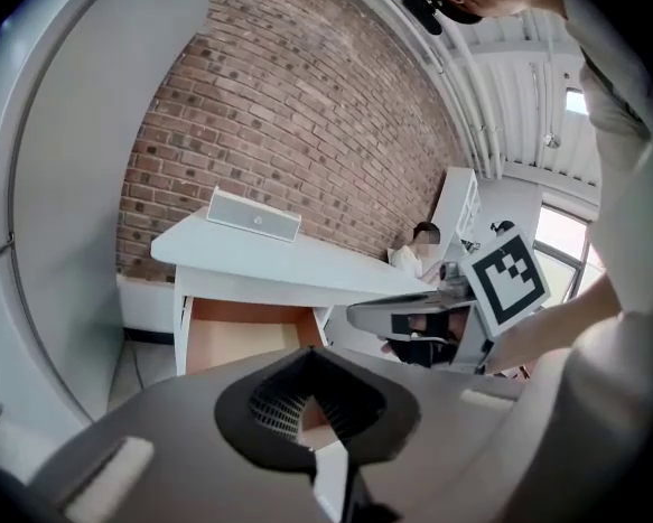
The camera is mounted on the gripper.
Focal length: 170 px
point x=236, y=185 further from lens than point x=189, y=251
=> Yep.
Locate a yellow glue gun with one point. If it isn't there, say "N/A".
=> N/A
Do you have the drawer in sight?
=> Yep.
